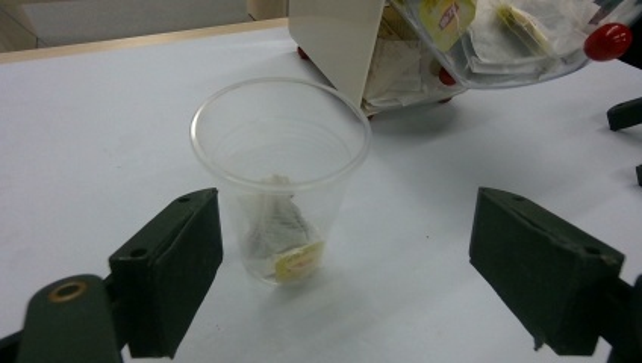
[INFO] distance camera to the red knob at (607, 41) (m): 0.156
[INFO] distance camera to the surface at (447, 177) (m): 0.253
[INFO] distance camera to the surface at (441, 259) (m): 0.204
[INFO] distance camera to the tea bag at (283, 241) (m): 0.154
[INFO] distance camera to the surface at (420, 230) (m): 0.217
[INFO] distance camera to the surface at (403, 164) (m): 0.259
